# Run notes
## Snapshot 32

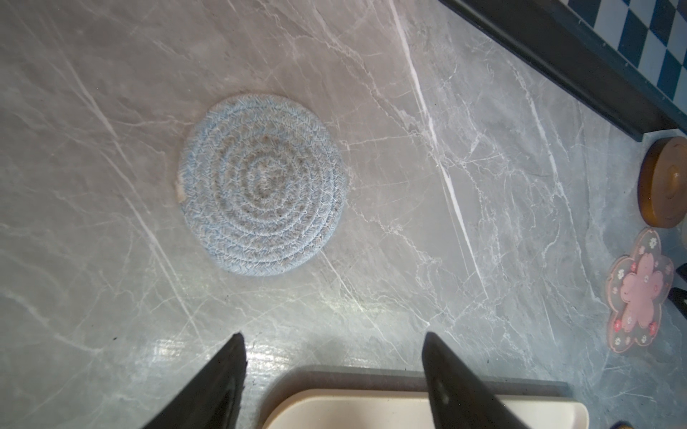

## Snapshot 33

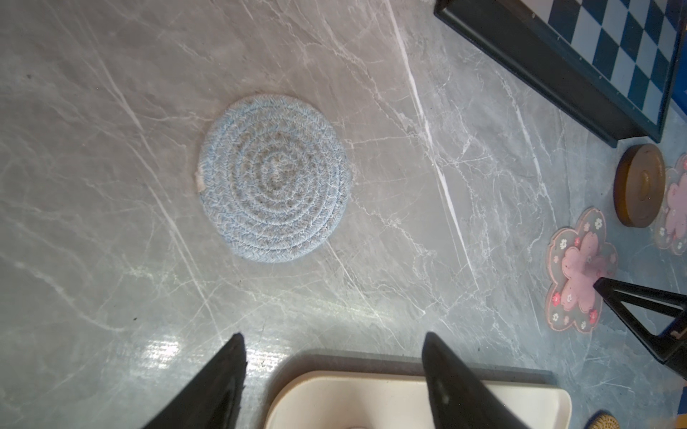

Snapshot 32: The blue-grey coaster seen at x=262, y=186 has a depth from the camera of 6.1 inches.
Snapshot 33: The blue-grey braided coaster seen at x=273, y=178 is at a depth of 6.6 inches.
